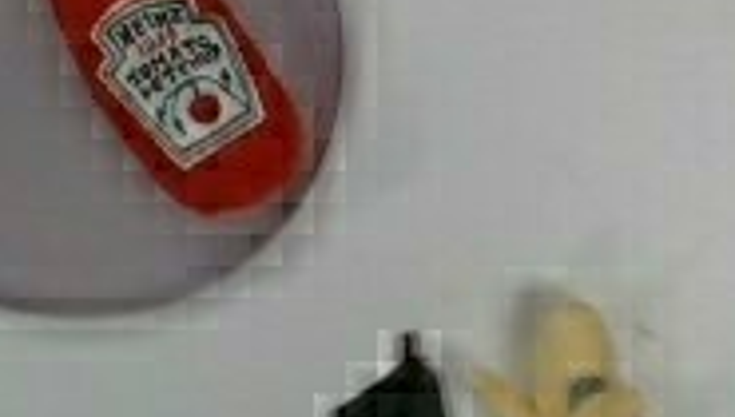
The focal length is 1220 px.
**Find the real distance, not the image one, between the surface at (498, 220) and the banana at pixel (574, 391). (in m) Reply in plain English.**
roughly 0.089 m

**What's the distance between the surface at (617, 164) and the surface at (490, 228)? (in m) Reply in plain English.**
Straight line: 0.069 m.

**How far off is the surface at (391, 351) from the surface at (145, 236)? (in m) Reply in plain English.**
About 0.126 m, straight-line.

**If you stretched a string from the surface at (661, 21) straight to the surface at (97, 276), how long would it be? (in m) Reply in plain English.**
It comes to 0.290 m.

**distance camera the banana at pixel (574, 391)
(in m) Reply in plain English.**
About 0.583 m from the camera.

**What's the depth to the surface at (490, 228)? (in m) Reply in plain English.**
0.578 m or so.

